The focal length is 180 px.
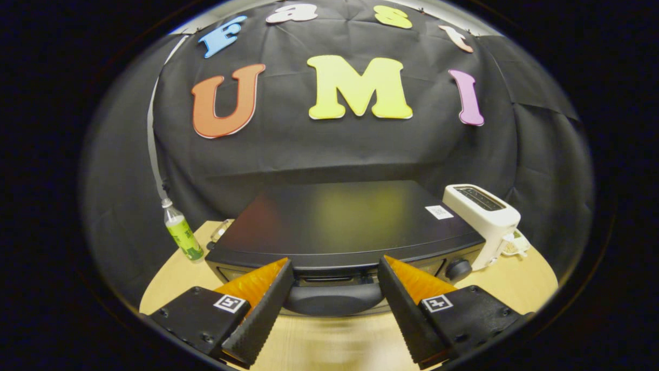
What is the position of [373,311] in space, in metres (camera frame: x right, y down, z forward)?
(0.070, 0.233, 0.209)

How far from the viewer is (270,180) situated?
541mm

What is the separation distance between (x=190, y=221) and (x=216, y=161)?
358 millimetres

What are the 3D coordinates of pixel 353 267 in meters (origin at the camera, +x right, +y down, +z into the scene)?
(0.020, 0.082, 0.139)

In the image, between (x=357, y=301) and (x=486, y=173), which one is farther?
(x=486, y=173)

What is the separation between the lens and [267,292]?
8.5 centimetres

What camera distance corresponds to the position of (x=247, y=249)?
6.39 inches

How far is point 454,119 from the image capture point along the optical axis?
1.596 ft

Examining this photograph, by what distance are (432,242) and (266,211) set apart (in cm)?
22.1

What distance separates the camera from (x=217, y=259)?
0.475 feet

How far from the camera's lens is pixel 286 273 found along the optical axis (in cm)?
12.1

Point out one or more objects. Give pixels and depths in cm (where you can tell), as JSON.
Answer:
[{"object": "light wooden desk", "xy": [527, 280]}, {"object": "toaster oven", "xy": [344, 224], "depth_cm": 20.5}, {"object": "white toaster", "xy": [484, 218], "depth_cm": 22.4}, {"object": "round knob", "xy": [457, 268], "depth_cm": 14.3}, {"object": "green label", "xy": [182, 231]}, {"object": "white sticker", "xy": [439, 212], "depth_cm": 20.8}]

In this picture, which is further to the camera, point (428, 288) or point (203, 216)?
point (203, 216)

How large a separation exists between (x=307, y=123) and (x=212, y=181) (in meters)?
0.404

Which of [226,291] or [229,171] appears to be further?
[229,171]

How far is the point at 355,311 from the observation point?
113mm

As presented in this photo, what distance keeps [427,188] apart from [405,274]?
544 millimetres

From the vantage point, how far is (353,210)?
23.7 cm
